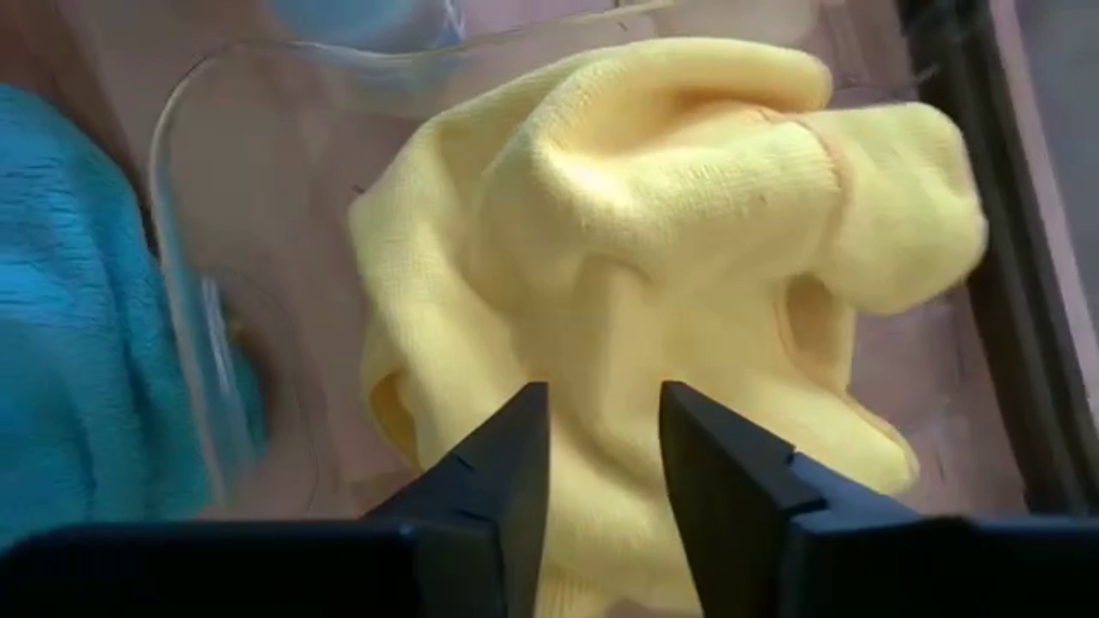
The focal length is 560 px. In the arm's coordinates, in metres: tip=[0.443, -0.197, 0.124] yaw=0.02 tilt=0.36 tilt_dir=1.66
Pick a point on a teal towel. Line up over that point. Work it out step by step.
Teal towel: at (100, 455)
Spot straight below the gripper: (607, 383)
Error right in the picture ≈ -0.163 m
Error up in the picture ≈ -0.029 m
Picture right, in the arm's axes = (cos(yaw), sin(yaw)) = (cos(0.02), sin(0.02)) = (1.000, 0.020)
Picture up, in the arm's axes = (-sin(yaw), cos(yaw)) = (-0.020, 1.000)
Move = error right · picture right + error up · picture up = -0.163 · (1.000, 0.020) + (-0.029) · (-0.020, 1.000) = (-0.162, -0.032) m
Target = tip + move = (0.443, -0.197) + (-0.162, -0.032) = (0.281, -0.229) m
Distance to move = √((-0.162)² + (-0.032)²) = 0.165 m
Lined up already (within 0.02 m)? 0.165 ≥ 0.02, so no
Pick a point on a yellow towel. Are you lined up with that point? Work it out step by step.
Yellow towel: at (639, 225)
Spot straight below the gripper: (607, 383)
Error right in the picture ≈ 0.007 m
Error up in the picture ≈ 0.038 m
Picture right, in the arm's axes = (cos(yaw), sin(yaw)) = (cos(0.02), sin(0.02)) = (1.000, 0.020)
Picture up, in the arm's axes = (-sin(yaw), cos(yaw)) = (-0.020, 1.000)
Move = error right · picture right + error up · picture up = 0.007 · (1.000, 0.020) + 0.038 · (-0.020, 1.000) = (0.006, 0.038) m
Target = tip + move = (0.443, -0.197) + (0.006, 0.038) = (0.449, -0.159) m
Distance to move = √(0.006² + 0.038²) = 0.038 m
Lined up (within 0.02 m)? 0.038 ≥ 0.02, so no
